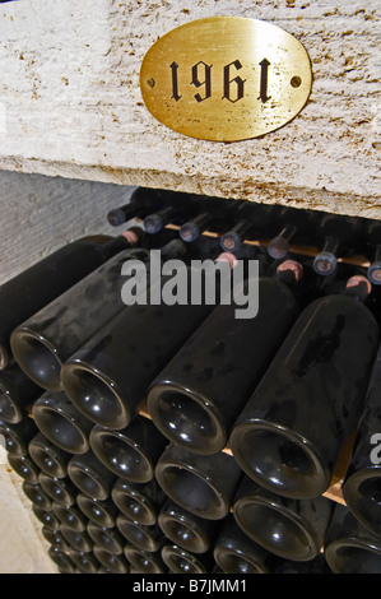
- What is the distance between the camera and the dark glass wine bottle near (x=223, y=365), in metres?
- 0.504 m
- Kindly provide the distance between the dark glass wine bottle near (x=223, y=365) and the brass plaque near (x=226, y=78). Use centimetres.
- 25.1 cm
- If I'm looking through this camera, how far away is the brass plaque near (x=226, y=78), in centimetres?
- 44.0 cm
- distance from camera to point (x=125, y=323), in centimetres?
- 55.4 cm
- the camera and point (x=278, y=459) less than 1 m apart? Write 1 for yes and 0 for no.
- 1
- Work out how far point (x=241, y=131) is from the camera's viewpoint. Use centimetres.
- 45.8 cm
